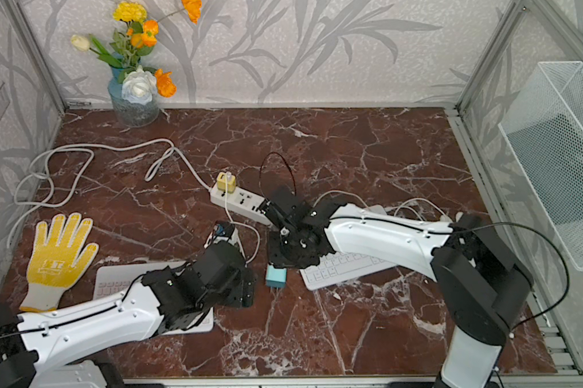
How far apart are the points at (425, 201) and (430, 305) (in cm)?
25.0
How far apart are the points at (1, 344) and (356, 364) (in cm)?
61.7
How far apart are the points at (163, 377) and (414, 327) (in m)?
0.500
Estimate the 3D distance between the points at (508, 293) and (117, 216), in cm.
80.1
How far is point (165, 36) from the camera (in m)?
1.093
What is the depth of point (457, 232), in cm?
51.7
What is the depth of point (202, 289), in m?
0.630
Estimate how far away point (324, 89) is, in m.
1.239
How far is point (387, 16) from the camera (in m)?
1.058
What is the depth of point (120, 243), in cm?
96.4
